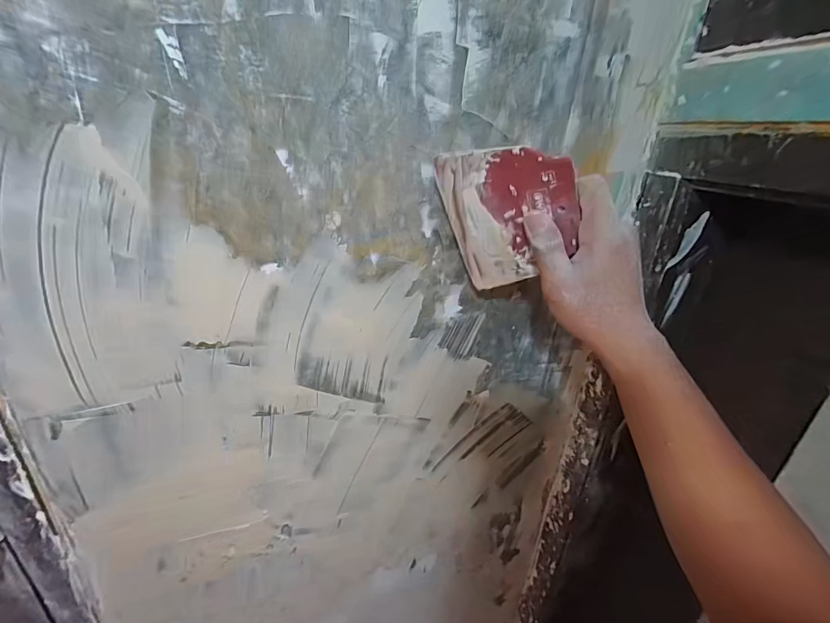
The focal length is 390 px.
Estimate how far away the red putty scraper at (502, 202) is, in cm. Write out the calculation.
Endpoints: (444, 210), (581, 210)
Physical size ≈ 11.0 cm
Apparent size = 581 − 444 = 137 px
Distance from the camera = focal length × physical size ÷ apparent size = 390 × 11.0 ÷ 137 = 31.3 cm
